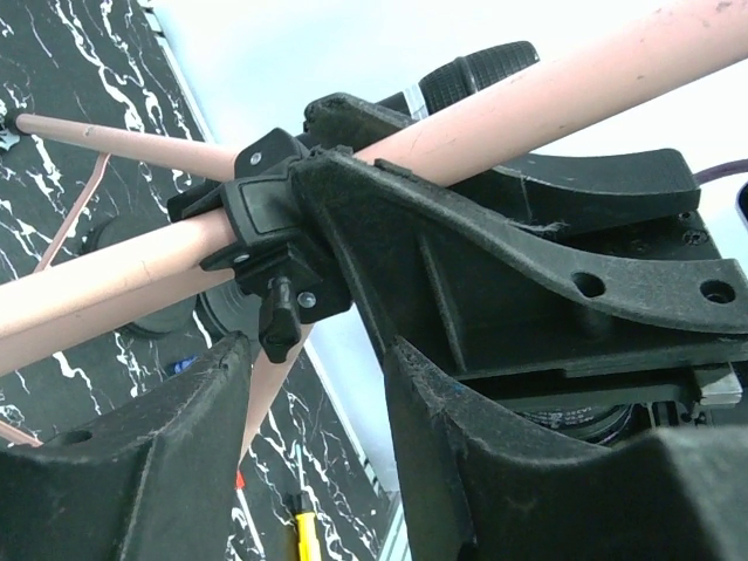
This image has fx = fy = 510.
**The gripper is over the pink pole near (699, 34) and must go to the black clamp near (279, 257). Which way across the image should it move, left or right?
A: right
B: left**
B

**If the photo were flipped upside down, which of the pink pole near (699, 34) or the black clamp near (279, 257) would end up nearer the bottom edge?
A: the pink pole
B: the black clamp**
A

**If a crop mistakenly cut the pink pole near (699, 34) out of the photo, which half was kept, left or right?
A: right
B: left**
B

